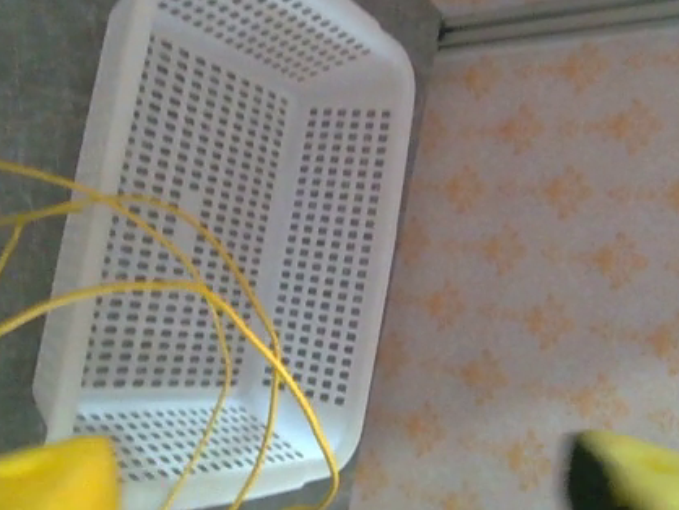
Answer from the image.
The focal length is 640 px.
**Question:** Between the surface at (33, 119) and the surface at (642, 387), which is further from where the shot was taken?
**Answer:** The surface at (642, 387).

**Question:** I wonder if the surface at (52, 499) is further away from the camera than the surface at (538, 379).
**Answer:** No.

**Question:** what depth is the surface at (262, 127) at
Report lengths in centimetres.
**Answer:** Approx. 54.0 centimeters.

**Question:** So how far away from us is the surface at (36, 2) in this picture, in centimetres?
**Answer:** Approx. 39.1 centimeters.

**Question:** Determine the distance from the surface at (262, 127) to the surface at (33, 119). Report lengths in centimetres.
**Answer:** Approx. 19.2 centimeters.

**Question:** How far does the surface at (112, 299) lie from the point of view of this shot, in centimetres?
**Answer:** Approx. 45.1 centimeters.

